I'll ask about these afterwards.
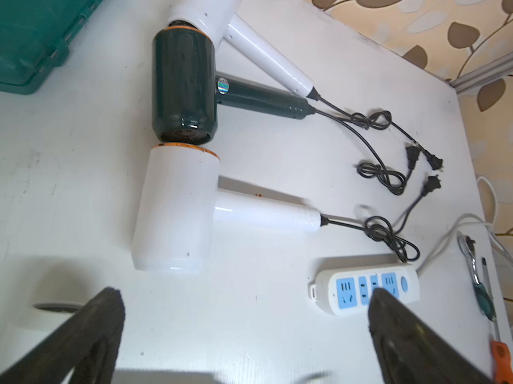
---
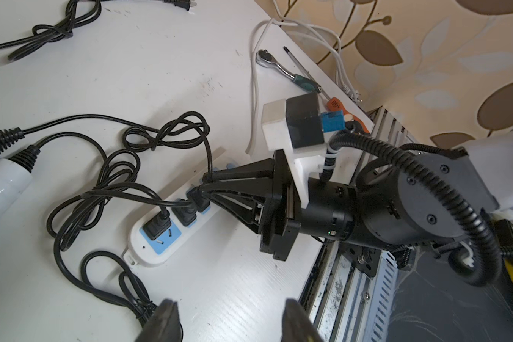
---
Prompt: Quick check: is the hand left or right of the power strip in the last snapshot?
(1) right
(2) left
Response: (1) right

